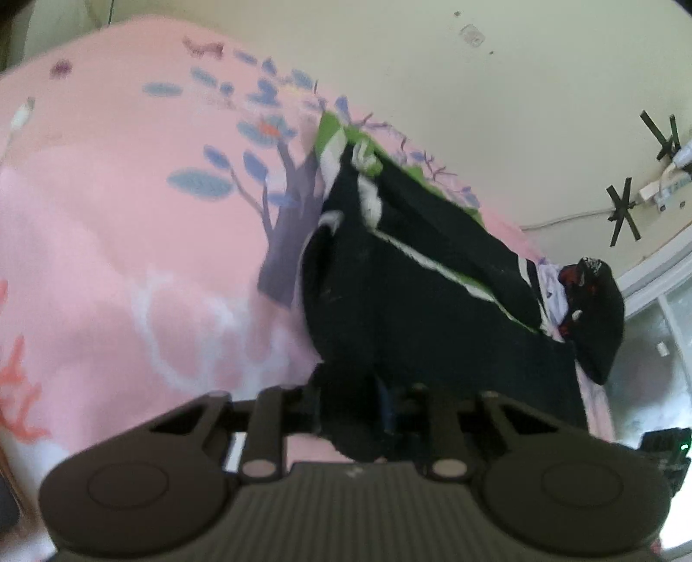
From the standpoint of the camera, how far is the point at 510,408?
0.262 ft

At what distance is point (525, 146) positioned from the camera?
45.5 centimetres

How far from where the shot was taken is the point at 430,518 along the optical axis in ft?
0.14

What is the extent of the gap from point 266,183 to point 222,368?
5.48 inches

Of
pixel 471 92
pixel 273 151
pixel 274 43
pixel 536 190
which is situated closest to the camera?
pixel 273 151

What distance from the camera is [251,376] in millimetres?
141

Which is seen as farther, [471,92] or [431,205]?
[471,92]

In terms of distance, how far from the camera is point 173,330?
0.419 ft

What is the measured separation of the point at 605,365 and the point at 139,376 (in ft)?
2.26

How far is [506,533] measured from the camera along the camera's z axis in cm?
3.7

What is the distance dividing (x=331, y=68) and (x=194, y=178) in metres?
0.34

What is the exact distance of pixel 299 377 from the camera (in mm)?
156

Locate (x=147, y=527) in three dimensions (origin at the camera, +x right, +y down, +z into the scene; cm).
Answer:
(-3.4, 3.9, 3.5)

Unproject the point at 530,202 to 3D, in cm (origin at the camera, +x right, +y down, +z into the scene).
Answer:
(34.9, -18.1, 54.4)

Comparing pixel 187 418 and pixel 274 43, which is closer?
pixel 187 418

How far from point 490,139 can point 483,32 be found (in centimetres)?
18.9

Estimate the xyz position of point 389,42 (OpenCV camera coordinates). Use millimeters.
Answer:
(52, -353, 346)

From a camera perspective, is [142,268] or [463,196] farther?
[463,196]

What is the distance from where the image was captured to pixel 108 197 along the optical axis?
0.436 ft

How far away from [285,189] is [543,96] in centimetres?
45.2

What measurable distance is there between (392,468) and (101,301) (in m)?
0.13

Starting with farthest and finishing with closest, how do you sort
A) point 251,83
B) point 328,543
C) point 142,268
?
1. point 251,83
2. point 142,268
3. point 328,543

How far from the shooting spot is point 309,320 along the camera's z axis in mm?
171
